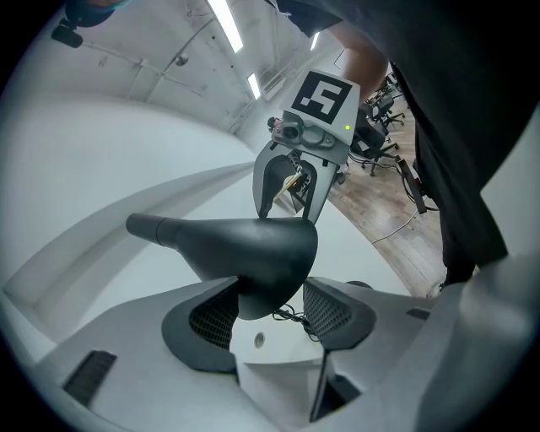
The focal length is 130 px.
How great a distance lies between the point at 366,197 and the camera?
1.35 metres

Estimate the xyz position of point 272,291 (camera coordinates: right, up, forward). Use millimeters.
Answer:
(2, -72, 109)

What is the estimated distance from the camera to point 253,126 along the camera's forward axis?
3987mm

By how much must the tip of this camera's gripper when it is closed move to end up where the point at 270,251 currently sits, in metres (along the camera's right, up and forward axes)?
(-0.009, 0.019, 0.007)

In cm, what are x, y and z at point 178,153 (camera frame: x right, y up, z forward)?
(-67.7, 44.8, 75.9)

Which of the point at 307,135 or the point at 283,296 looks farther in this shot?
the point at 307,135

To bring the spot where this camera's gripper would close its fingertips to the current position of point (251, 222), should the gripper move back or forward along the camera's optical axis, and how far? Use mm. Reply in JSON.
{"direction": "forward", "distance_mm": 29}

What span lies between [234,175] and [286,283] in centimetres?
181.7

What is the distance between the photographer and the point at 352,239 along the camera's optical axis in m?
0.40

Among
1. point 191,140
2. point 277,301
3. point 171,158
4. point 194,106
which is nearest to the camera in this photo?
point 277,301

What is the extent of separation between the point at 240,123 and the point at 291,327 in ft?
17.07

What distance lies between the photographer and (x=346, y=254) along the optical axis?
0.39 m

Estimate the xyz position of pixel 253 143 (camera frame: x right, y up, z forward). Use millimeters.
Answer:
(-656, 2688, 4353)

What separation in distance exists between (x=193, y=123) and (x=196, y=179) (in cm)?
166.5

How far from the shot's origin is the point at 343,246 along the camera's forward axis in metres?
0.41

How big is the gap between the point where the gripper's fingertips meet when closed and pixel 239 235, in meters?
0.06

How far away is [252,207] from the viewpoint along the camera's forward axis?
4.569ft

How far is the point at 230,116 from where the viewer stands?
3125 mm

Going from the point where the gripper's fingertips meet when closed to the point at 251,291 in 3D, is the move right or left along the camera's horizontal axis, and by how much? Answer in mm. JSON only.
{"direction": "left", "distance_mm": 27}

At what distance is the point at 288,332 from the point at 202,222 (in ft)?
1.64

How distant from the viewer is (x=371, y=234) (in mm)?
1043

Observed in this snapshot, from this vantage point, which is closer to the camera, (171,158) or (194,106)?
(171,158)

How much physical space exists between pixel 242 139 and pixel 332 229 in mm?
4982

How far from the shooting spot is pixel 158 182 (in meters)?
0.47

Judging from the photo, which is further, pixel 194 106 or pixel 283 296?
pixel 194 106

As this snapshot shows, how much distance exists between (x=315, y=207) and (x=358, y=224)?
4.722 feet

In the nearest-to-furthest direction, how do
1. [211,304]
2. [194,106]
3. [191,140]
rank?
[211,304] < [191,140] < [194,106]
